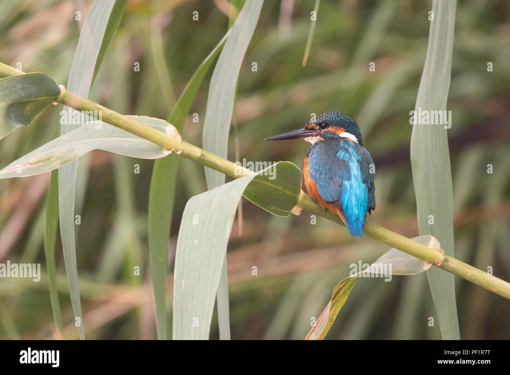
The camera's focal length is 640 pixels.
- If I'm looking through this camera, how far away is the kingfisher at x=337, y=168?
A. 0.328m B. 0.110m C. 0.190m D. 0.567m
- D
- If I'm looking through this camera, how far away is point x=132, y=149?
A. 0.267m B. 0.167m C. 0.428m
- C
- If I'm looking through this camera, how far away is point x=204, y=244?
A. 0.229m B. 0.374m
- B
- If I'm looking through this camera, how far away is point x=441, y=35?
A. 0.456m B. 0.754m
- A
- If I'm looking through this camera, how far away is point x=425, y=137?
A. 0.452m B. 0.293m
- A
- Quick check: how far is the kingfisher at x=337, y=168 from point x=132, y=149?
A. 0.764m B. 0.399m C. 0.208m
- C
